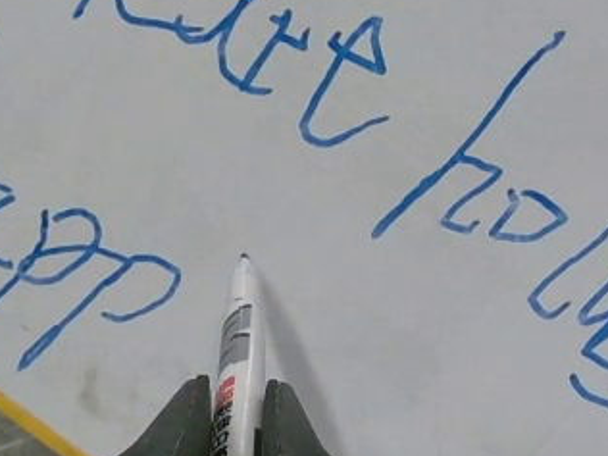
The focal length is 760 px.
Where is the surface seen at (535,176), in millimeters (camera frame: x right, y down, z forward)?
(61, -13, 206)

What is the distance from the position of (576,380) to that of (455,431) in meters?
0.036

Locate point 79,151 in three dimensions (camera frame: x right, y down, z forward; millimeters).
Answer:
(-65, -22, 219)

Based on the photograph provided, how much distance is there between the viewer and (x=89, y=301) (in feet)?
0.731

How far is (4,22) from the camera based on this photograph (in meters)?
0.219

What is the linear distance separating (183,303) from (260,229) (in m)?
0.032

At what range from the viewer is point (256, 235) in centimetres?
21.6

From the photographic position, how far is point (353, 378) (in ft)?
0.710

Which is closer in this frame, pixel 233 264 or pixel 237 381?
pixel 237 381

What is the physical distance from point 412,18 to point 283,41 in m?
0.035

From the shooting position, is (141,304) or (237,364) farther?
(141,304)

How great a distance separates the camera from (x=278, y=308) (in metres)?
0.217

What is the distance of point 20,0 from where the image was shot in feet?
0.716

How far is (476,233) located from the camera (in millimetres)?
209

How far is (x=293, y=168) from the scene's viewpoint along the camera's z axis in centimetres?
21.4

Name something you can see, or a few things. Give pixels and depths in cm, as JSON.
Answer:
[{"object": "pen", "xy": [235, 331], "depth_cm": 16.9}]

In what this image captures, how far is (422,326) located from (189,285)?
68 millimetres
